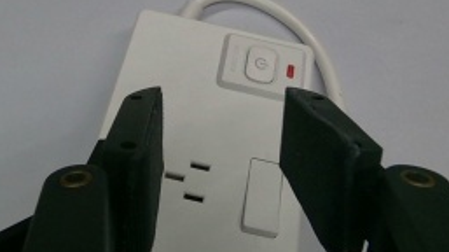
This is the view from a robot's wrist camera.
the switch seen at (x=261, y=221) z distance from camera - 145 mm
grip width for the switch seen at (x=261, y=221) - 14 mm
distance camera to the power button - 172 mm
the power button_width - 13 mm
